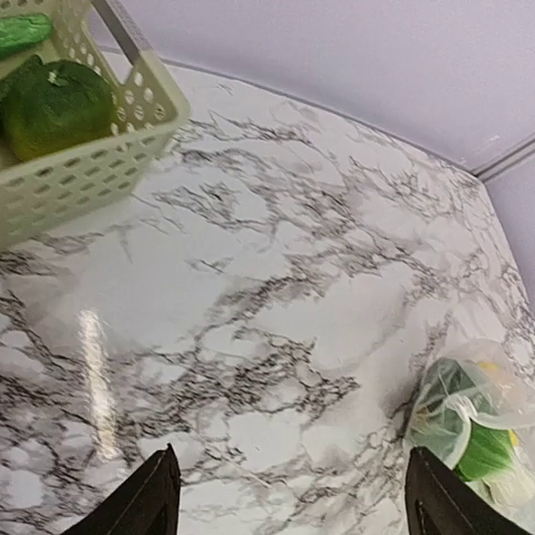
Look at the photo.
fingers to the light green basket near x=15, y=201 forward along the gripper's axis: 7.7 cm
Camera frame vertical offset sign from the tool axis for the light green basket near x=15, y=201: up
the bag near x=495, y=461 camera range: 28.6 cm
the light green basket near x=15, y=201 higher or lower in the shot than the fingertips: higher
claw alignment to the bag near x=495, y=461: right 19.3 cm, down 19.1 cm
